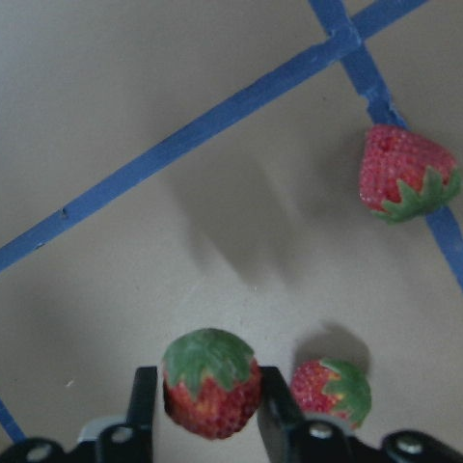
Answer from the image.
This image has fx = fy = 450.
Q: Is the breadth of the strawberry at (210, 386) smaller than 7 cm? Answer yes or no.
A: yes
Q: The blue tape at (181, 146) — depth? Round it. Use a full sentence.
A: The blue tape at (181, 146) sits 19 cm from the camera.
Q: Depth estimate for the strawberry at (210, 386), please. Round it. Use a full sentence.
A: The z-distance from the camera to the strawberry at (210, 386) is 14 cm.
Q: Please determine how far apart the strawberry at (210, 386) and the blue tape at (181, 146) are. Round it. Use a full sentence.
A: Going straight from the strawberry at (210, 386) to the blue tape at (181, 146) covers 10 cm.
